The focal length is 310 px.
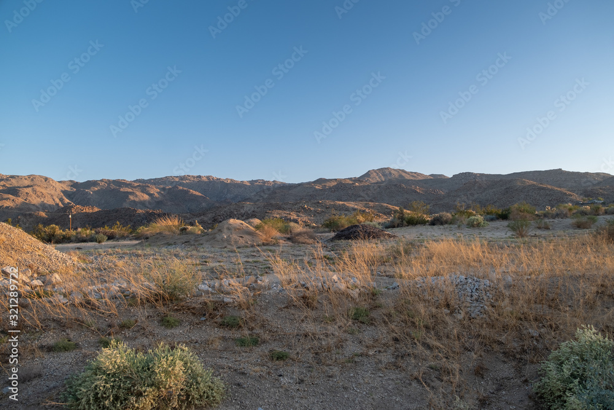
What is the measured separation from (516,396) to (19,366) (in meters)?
4.94

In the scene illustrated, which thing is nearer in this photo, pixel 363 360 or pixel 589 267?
pixel 363 360

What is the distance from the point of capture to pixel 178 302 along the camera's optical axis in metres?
4.65

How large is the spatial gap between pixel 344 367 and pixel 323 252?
6696 millimetres

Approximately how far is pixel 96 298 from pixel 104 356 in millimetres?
2286

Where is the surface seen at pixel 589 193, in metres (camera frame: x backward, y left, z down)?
(-40.03, -36.15, -1.49)

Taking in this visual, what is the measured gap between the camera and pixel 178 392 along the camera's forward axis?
8.76ft

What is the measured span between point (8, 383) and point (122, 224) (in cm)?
3432

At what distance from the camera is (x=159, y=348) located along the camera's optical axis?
9.77 ft

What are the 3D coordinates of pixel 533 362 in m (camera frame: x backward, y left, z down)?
(-3.44, -2.49, 1.73)

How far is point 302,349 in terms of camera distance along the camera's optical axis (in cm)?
370

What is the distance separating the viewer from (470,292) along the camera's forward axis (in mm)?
4617

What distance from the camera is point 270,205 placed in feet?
124

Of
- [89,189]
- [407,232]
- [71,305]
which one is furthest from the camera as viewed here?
[89,189]

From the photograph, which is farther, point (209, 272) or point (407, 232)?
point (407, 232)

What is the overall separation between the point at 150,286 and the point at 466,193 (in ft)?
190

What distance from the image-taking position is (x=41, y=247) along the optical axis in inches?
273

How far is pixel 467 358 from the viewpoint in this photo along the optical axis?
138 inches

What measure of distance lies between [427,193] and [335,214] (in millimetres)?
38840

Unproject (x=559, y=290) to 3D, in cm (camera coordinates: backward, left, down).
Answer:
(-484, -391, 132)

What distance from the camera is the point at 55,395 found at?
2.75 meters

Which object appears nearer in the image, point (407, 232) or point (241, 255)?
point (241, 255)

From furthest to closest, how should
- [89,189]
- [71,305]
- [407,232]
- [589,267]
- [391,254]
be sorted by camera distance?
[89,189]
[407,232]
[391,254]
[589,267]
[71,305]
